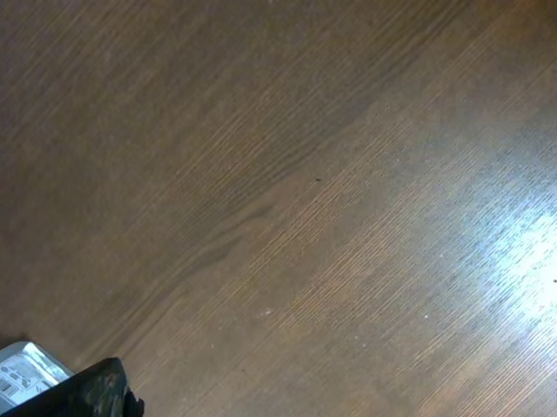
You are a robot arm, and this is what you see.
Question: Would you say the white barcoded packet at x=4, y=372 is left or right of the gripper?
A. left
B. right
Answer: A

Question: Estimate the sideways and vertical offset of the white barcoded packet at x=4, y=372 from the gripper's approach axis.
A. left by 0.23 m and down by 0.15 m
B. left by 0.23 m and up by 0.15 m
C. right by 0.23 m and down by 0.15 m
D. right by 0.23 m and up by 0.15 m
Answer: A

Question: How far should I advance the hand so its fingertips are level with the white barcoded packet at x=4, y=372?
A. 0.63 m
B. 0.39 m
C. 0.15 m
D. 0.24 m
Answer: C

